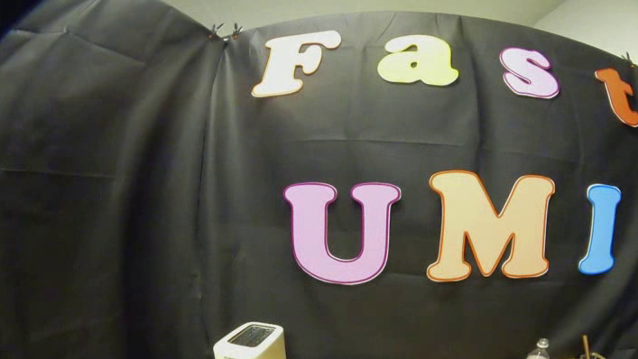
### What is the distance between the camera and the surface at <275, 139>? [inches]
~33.6 in

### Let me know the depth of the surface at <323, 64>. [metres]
~0.885 m

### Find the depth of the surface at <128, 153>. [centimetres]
~72.7 cm

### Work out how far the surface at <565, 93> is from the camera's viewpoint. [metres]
~0.635 m

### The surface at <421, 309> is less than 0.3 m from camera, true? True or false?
False

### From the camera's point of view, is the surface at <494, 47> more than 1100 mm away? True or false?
False

